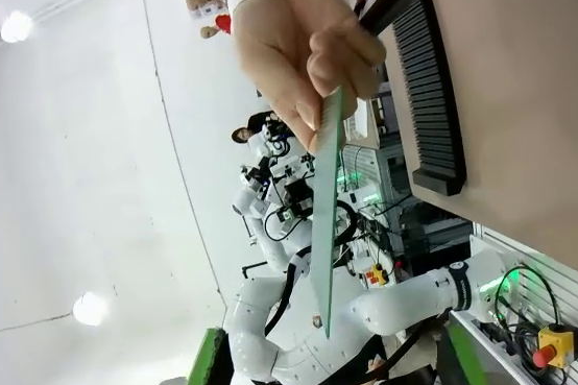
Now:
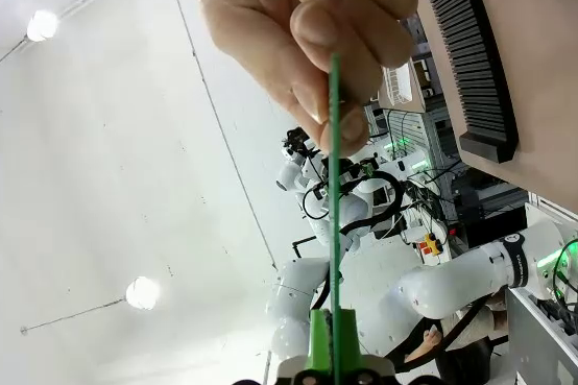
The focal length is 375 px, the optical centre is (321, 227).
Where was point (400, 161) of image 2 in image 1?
[351, 193]
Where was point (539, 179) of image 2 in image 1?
[485, 211]
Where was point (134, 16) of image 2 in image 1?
[103, 28]
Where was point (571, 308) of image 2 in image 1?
[512, 329]
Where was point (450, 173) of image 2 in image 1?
[399, 207]
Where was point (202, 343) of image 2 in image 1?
[145, 365]
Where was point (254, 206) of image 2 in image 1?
[202, 230]
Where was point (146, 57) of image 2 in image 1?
[110, 72]
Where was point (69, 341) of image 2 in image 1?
[12, 354]
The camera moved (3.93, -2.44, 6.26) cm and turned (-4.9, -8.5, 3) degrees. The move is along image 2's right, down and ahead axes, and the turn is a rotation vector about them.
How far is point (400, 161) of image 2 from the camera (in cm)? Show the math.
Same point in image 1: (351, 193)
Lens distortion: small
Corrected for the turn = (351, 193) rotated by (4.9, 8.5, -3) degrees = (406, 156)
Disparity in x = 406 - 400 = 6 px, too small to triangulate
Depth ≈ 183.9 cm
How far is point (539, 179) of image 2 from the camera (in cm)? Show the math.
Same point in image 1: (485, 211)
Lens distortion: too large to triangulate
Depth ≈ 54.8 cm
